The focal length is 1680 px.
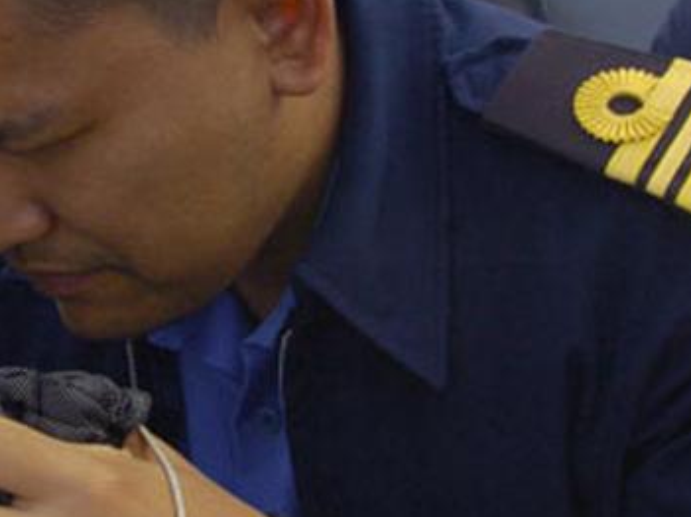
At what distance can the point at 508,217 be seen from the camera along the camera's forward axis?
119 centimetres

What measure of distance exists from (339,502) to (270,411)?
11 cm

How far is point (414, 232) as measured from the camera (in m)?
1.20

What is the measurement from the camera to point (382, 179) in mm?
1207

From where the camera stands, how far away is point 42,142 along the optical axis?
1.02m

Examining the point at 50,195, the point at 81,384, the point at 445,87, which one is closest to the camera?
the point at 81,384

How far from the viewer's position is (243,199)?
1.14 metres

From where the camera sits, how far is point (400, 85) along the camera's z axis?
1241 mm

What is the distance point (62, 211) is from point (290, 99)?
20cm

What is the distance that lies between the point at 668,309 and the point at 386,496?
250mm

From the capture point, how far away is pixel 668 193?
44.5 inches

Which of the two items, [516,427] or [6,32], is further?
[516,427]

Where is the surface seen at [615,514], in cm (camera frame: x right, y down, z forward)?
(18, 17, 117)

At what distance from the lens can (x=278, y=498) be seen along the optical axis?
1.31 meters

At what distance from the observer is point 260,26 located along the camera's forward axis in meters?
1.12

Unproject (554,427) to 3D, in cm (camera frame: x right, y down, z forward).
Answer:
(14, 11, 116)

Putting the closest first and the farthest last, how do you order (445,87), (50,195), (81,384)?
(81,384) → (50,195) → (445,87)

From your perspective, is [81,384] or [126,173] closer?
[81,384]

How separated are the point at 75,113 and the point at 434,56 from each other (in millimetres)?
358

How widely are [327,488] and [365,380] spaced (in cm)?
9

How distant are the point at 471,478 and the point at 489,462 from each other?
2 centimetres

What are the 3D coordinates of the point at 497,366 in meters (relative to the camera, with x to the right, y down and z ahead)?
(0.10, 0.07, 1.18)
